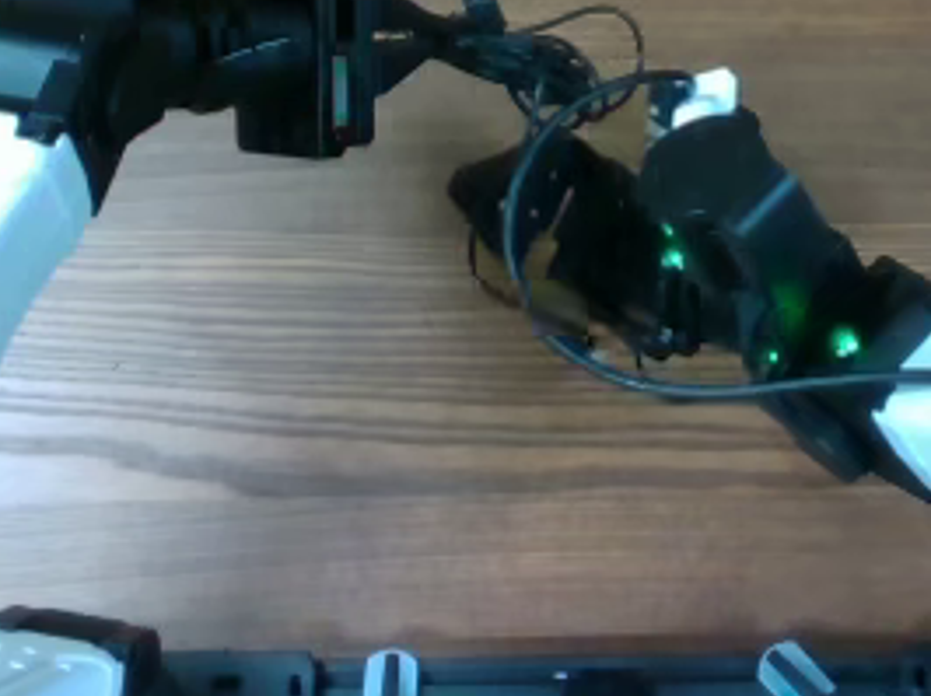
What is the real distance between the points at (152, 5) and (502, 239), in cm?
21.1
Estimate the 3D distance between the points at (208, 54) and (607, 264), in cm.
22.5
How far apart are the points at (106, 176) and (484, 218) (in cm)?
25.0
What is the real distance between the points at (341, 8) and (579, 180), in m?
0.154
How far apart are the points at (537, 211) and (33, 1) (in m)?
0.280
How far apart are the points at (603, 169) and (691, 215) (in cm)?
11.4
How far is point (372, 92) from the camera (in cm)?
67.9
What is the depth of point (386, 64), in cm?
68.4
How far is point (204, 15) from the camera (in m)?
0.629
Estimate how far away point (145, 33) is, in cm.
56.9
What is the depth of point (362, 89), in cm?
67.4
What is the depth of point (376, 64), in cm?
67.8
